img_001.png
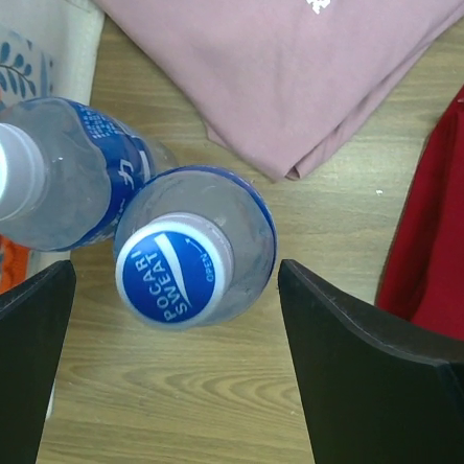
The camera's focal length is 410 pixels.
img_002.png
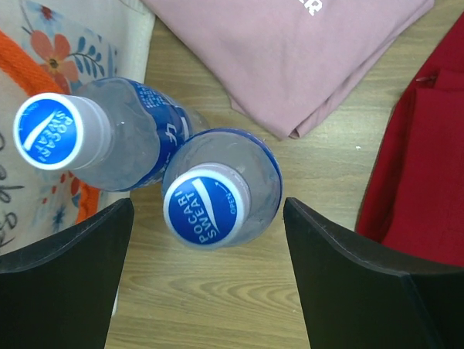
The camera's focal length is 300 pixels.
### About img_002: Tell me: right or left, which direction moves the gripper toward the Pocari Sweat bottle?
left

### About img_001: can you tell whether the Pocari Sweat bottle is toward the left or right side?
left

